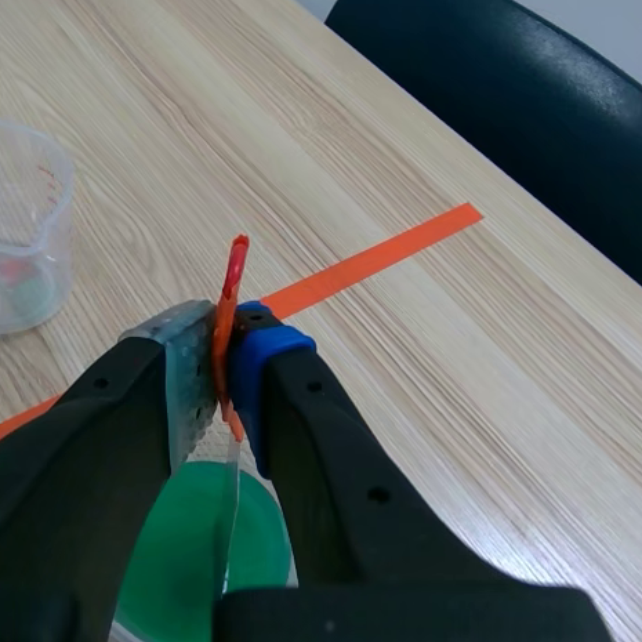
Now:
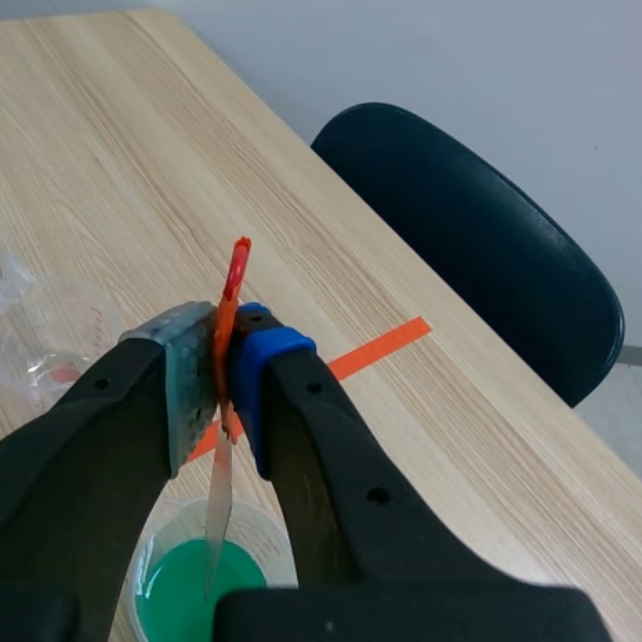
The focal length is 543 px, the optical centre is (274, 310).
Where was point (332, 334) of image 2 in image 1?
[360, 221]
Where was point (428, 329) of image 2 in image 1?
[480, 216]
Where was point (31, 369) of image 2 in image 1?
out of view
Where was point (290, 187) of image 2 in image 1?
[301, 63]
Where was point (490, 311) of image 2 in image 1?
[553, 200]
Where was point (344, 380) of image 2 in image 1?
[378, 273]
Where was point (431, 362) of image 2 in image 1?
[486, 254]
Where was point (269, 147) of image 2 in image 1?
[274, 22]
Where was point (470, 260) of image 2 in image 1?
[525, 140]
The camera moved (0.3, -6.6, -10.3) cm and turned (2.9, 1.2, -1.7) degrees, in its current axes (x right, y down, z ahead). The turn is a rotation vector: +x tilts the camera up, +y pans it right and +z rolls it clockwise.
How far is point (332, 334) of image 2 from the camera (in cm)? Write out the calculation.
Same point in image 1: (360, 221)
Lens distortion: small
With the camera's turn undone = (360, 221) rotated by (-2.9, -1.2, 1.7) degrees = (350, 252)
Disparity in y = 252 - 334 = -82 px
Pixels from centre = 252 - 310 = -58 px
Depth = (focal length * move down - pixels from centre * move ahead) / disparity = (543 * (-6.6) - (-58) * (-10.3)) / (-82) = (-3583.8 - 597.4) / (-82) = -4181.2 / (-82) = 51.0 cm
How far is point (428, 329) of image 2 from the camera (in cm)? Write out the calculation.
Same point in image 1: (480, 216)
Lens distortion: small
With the camera's turn undone = (480, 216) rotated by (-2.9, -1.2, 1.7) degrees = (468, 251)
Disparity in y = 251 - 329 = -78 px
Pixels from centre = 251 - 310 = -59 px
Depth = (focal length * move down - pixels from centre * move ahead) / disparity = (543 * (-6.6) - (-59) * (-10.3)) / (-78) = (-3583.8 - 607.7) / (-78) = -4191.5 / (-78) = 53.7 cm
